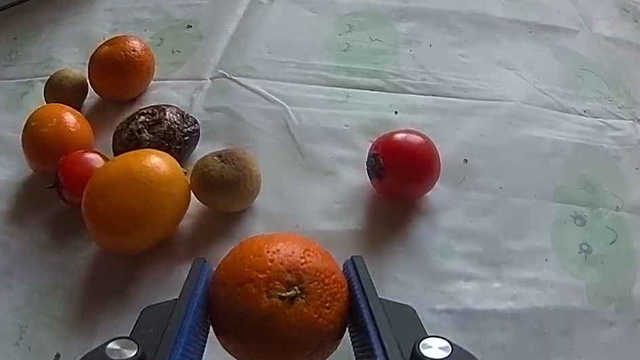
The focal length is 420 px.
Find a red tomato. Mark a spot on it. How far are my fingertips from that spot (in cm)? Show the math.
Where the fingertips would meet: at (281, 276), depth: about 12.9 cm
Red tomato: at (402, 162), depth: about 15.0 cm
Forward = object depth - fingertip depth = 15.0 - 12.9 = 2.1 cm
Right of the fingertips: about 4.4 cm
Down from the fingertips: about -3.6 cm
Straight-line distance = sqrt(forward^2 + right^2 + down^2) = sqrt(2.1^2 + 4.4^2 + (-3.6)^2) = 6.1 cm
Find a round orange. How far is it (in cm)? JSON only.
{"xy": [124, 63], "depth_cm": 20.8}
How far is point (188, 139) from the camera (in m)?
0.183
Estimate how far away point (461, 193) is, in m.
0.163
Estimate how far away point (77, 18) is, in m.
0.306
